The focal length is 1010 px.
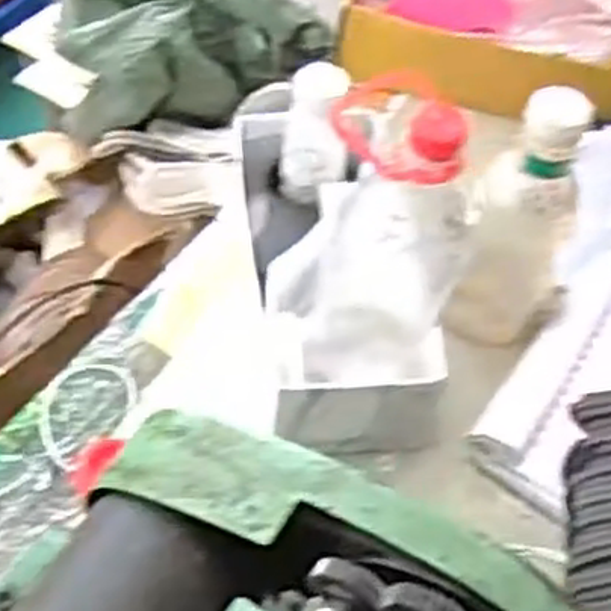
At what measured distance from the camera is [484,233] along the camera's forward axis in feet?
2.438

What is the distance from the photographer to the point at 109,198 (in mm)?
1372

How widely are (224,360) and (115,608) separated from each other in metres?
0.329

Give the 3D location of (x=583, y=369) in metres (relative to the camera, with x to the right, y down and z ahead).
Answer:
(0.217, 0.050, 0.803)

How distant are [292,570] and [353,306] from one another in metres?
0.280

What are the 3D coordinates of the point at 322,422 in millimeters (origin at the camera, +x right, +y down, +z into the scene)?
(12, 81, 707)

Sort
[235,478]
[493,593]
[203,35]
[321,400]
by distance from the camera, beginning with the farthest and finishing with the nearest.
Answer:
1. [203,35]
2. [321,400]
3. [235,478]
4. [493,593]

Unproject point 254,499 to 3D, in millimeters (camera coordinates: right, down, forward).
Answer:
(-24, 90, 473)

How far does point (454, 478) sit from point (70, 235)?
780 mm

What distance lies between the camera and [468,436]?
75.5cm

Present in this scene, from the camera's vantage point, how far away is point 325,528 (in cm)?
46.4

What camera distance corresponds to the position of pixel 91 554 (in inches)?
19.23

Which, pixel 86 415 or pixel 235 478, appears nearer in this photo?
pixel 235 478

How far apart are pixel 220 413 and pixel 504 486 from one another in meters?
0.214

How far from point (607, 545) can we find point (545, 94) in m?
0.288

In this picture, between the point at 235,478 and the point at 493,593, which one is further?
the point at 235,478

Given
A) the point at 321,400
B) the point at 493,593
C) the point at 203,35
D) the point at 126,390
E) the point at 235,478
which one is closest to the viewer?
the point at 493,593

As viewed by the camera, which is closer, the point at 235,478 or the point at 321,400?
the point at 235,478

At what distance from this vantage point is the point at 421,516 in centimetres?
45.9

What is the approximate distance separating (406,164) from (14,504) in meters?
0.377

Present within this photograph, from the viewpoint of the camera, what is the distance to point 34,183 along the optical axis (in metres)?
1.341

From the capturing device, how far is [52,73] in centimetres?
143.0

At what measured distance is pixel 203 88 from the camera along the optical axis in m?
1.242
